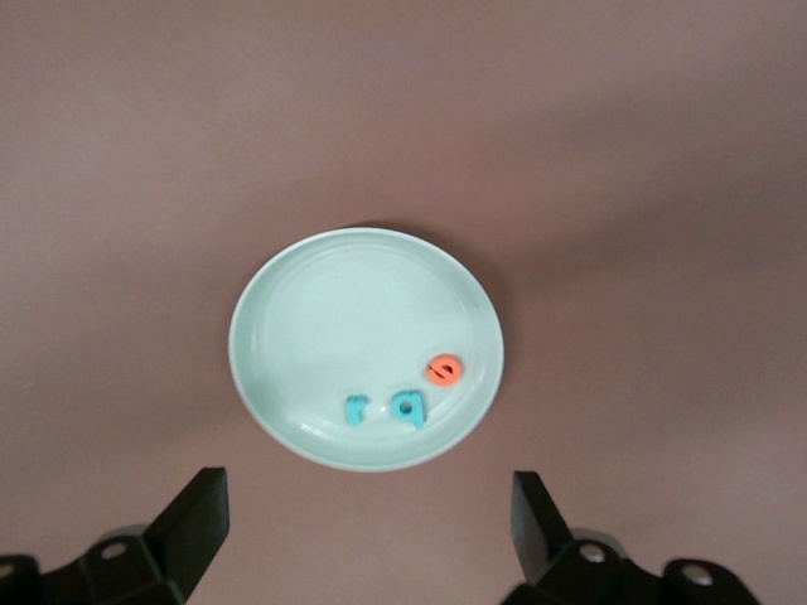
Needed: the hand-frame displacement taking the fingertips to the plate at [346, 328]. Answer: 0.033 metres left / 0.018 metres up / 0.209 metres forward.
